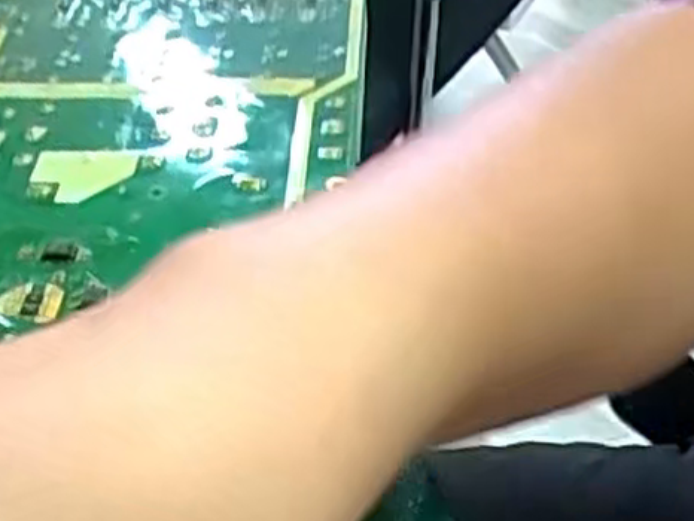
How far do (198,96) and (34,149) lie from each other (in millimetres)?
57

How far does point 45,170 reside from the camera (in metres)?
0.336

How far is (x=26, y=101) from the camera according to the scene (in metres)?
0.361

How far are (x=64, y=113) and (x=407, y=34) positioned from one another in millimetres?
707

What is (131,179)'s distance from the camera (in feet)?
1.070

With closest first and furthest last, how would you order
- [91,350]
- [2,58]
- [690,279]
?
[91,350], [690,279], [2,58]

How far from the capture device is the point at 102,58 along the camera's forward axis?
0.381 meters

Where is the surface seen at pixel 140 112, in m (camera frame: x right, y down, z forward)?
(-0.069, -0.049, 0.357)

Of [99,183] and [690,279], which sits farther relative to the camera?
[99,183]

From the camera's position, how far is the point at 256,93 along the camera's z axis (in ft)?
1.190

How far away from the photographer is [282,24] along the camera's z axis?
0.399 meters

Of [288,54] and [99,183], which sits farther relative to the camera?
[288,54]

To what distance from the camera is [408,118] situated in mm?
1084

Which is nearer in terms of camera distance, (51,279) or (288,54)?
(51,279)

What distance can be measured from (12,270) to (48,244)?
1.2cm

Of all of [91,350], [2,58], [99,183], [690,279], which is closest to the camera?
[91,350]

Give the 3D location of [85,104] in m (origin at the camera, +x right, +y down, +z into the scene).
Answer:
(-0.088, -0.052, 0.360)

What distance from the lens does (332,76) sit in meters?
0.371

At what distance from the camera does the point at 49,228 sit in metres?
0.310

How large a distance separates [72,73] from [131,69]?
21mm

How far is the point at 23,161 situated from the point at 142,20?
0.297 feet

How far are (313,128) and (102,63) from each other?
0.084 m

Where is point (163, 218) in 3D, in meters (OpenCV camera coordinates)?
(-0.053, -0.012, 0.309)
